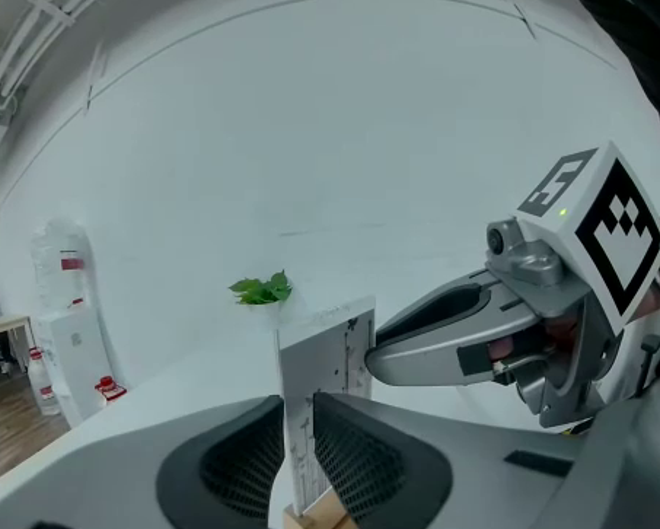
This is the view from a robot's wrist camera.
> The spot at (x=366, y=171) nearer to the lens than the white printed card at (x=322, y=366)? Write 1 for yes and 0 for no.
0
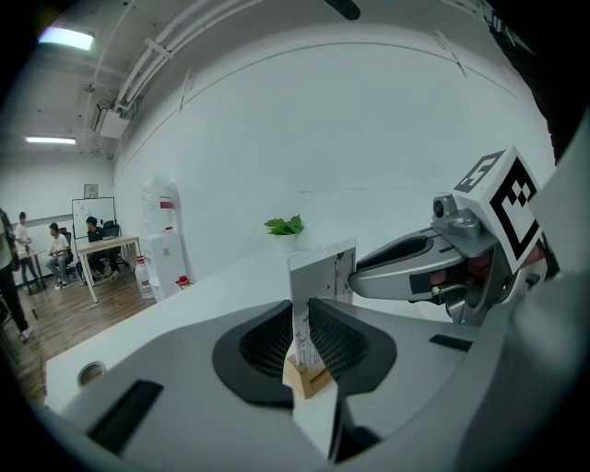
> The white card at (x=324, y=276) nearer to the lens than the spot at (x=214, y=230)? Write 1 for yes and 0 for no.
1
